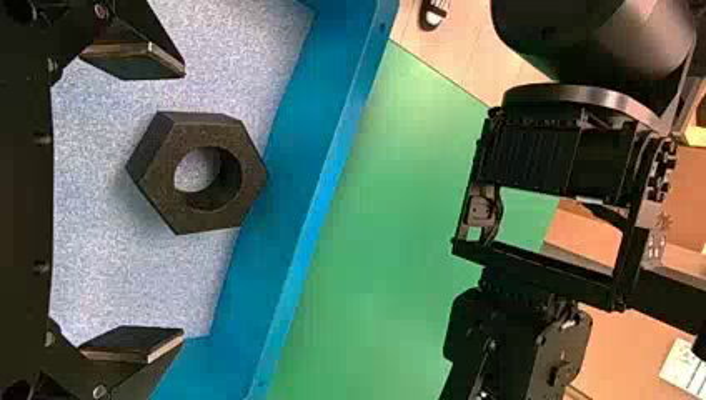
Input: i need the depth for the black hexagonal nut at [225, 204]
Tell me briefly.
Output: The range from the camera to the black hexagonal nut at [225, 204] is 11.8 inches.
